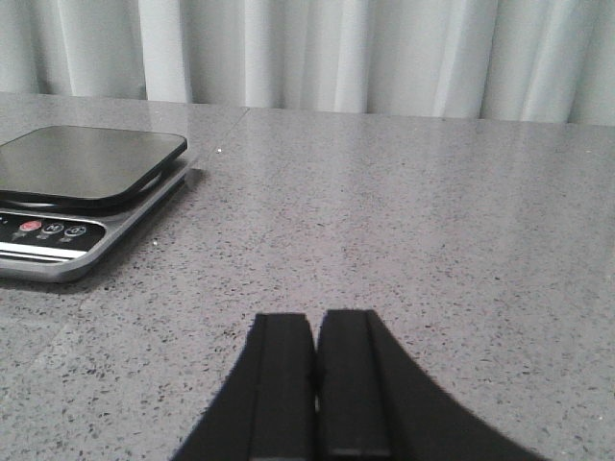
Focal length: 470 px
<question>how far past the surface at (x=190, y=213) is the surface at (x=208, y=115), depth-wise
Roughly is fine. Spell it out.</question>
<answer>twenty-seven centimetres</answer>
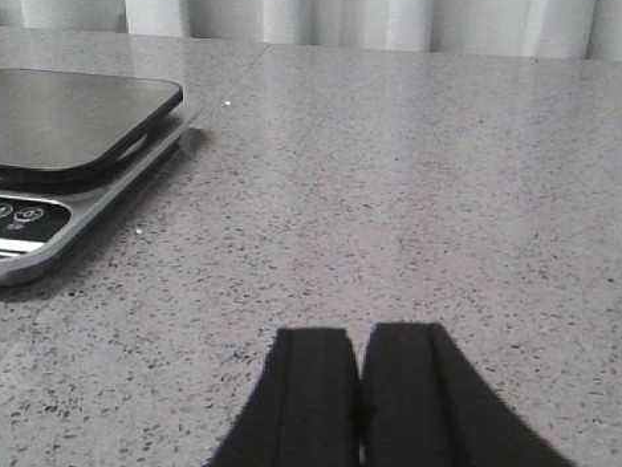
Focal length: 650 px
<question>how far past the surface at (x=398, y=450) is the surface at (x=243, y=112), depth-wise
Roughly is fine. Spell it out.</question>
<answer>forty-one centimetres</answer>
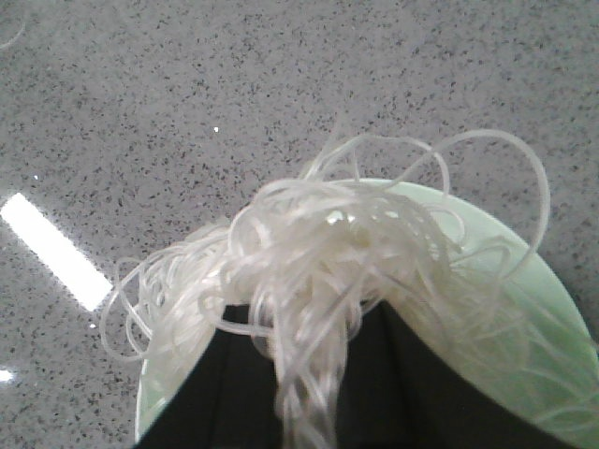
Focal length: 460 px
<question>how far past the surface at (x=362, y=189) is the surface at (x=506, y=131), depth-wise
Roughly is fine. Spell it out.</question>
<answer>twelve centimetres</answer>
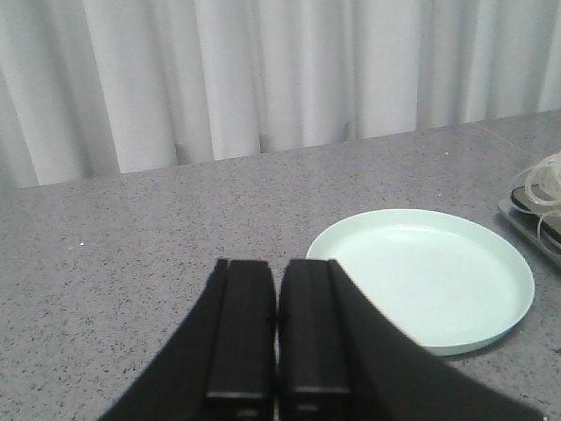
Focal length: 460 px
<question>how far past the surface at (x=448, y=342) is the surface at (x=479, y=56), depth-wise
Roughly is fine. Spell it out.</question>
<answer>thirty-four centimetres</answer>
